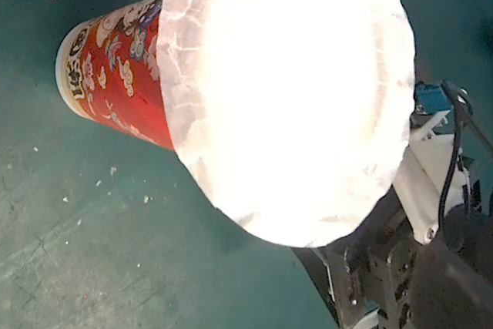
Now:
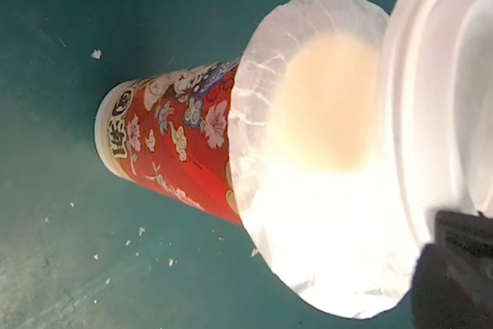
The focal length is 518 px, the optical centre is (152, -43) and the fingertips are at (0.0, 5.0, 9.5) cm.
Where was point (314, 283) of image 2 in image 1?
[259, 215]
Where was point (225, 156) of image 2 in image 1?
[160, 87]
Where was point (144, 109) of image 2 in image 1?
[96, 46]
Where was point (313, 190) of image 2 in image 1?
[261, 114]
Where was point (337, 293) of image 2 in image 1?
[287, 223]
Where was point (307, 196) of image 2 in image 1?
[254, 122]
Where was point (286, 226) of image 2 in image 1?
[227, 156]
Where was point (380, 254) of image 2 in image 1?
[339, 179]
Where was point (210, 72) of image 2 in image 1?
[156, 1]
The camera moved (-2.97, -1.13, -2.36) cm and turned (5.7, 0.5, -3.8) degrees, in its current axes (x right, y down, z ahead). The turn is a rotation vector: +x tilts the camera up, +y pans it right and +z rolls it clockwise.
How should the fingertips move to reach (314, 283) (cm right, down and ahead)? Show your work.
In image 1: (259, 215)
Lens distortion: small
With the camera's turn undone = (259, 215) rotated by (-5.7, -0.5, 3.8) degrees = (240, 289)
Parallax in x = 240 - 314 = -74 px
Pixels from centre = 240 - 152 = 88 px
Depth = (focal length × move right - pixels from centre × move ahead) / parallax = (518 × (-2.97) - 88 × (-2.36)) / (-74) = (-1538.46 - (-207.68)) / (-74) = -1330.78 / (-74) = 18.0 cm
Right of the camera ≈ 5.6 cm
Down from the camera ≈ 10.6 cm
Offset = (right, down, depth) - fingertips = (5.6, 10.6, 18.0) - (0.0, 5.0, 9.5) = (5.6, 5.6, 8.5) cm
Would closing now pinch that exact spot? no
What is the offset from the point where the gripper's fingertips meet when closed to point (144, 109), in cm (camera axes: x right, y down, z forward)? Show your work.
In image 1: (96, 46)
Lens distortion: small
With the camera's turn undone = (96, 46) rotated by (-5.7, -0.5, 3.8) degrees = (82, 96)
Parallax in x = 82 - 144 = -62 px
Pixels from centre = 82 - 152 = -70 px
Depth = (focal length × move right - pixels from centre × move ahead) / parallax = (518 × (-2.97) - (-70) × (-2.36)) / (-62) = (-1538.46 - 165.2) / (-62) = -1703.66 / (-62) = 27.5 cm
Right of the camera ≈ -0.4 cm
Down from the camera ≈ 7.5 cm
Offset = (right, down, depth) - fingertips = (-0.4, 7.5, 27.5) - (0.0, 5.0, 9.5) = (-0.4, 2.5, 18.0) cm
Would closing now pinch that exact spot? no
